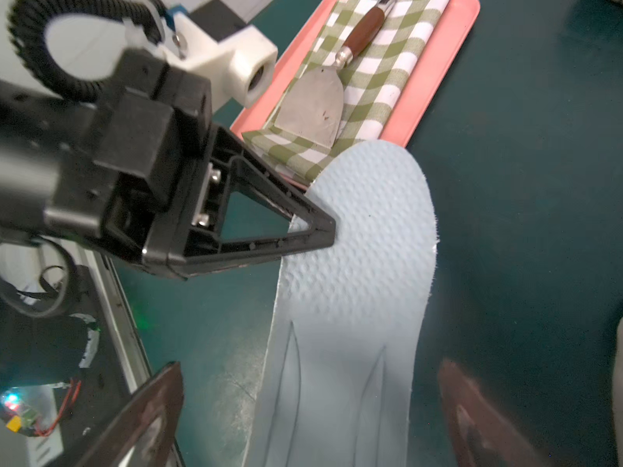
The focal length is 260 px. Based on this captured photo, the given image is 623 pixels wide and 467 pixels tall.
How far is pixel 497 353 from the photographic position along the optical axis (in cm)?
20.8

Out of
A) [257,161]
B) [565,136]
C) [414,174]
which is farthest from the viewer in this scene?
[565,136]

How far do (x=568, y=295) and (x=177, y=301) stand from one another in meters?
0.36

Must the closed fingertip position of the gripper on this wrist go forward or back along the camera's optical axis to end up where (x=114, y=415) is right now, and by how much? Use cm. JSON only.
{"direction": "back", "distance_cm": 2.6}

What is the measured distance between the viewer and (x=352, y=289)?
13.7 cm

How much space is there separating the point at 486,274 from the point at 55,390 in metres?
0.43

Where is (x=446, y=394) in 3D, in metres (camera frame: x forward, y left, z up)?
(0.093, -0.046, -0.052)

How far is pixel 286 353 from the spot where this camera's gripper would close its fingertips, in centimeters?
4.1

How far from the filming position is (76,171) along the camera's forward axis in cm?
8.8

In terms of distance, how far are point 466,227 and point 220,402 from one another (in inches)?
10.75

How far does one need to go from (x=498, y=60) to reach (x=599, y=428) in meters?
0.33

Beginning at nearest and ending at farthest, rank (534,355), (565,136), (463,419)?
(463,419)
(534,355)
(565,136)

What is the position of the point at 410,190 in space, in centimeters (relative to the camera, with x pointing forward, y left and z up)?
(15.0, -5.6, 2.3)

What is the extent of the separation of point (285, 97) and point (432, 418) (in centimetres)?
34.2

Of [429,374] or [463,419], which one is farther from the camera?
[429,374]

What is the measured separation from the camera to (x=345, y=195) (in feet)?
0.49

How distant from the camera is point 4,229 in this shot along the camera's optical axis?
4.20 inches

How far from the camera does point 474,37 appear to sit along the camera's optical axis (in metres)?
0.33

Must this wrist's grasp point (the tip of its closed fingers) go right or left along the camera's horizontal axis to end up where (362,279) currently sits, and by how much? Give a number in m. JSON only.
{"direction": "right", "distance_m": 0.029}

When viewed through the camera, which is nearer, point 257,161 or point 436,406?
point 257,161

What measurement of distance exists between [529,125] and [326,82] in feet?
0.71

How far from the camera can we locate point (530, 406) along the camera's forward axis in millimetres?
193

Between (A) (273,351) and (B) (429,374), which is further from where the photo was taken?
(B) (429,374)

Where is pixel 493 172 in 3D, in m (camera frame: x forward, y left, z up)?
(0.261, -0.177, 0.055)

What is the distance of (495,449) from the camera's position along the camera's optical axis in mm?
69

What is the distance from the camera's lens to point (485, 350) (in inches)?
8.29

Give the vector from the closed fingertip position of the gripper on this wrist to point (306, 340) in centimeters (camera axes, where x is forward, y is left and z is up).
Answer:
(3.8, 0.0, -0.1)
